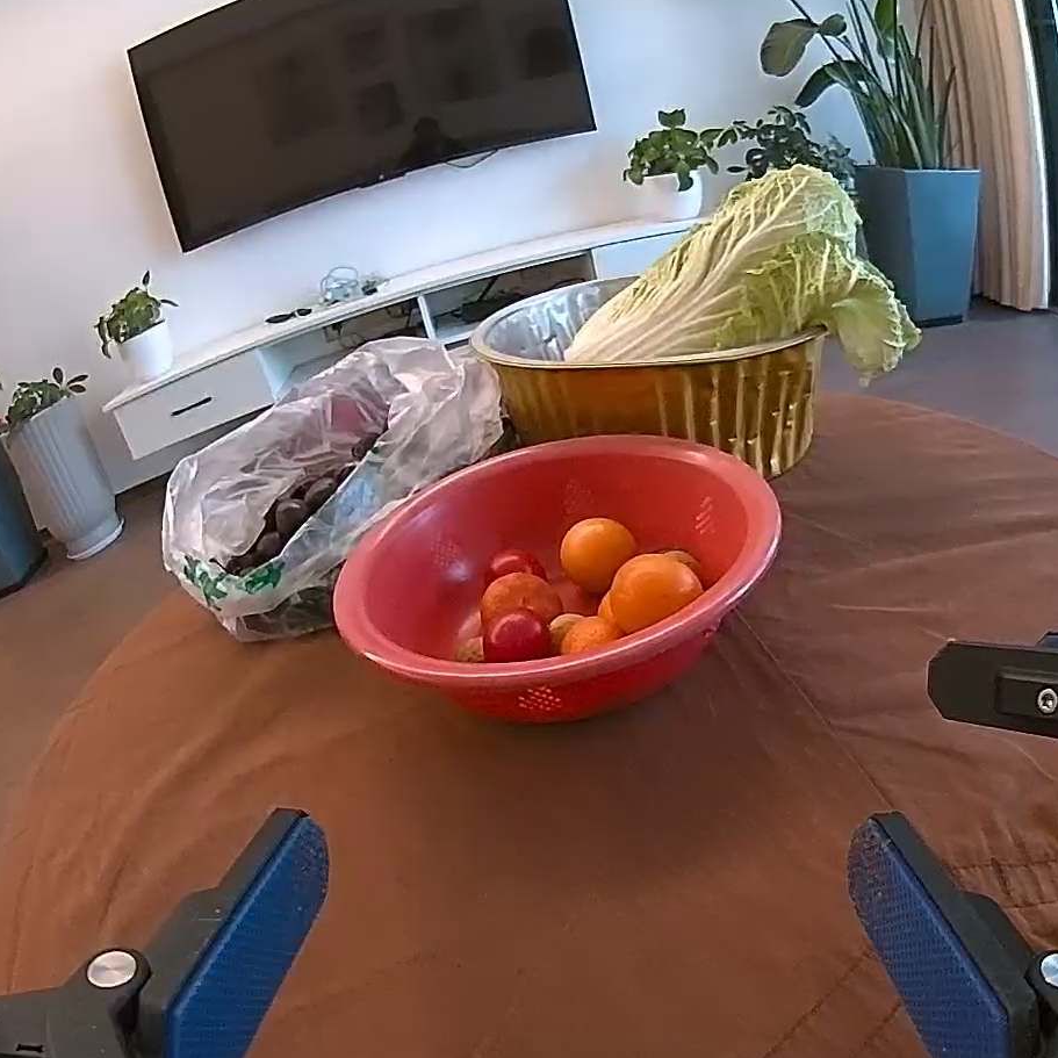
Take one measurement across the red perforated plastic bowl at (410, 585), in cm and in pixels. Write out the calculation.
True span ~ 18.0 cm
Edges: (351, 646), (778, 511)
Span in the image = sqrt((778 - 351)**2 + (646 - 511)**2) = 448 px
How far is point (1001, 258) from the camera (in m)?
2.063
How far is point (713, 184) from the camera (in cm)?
189.6
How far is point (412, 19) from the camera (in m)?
1.521
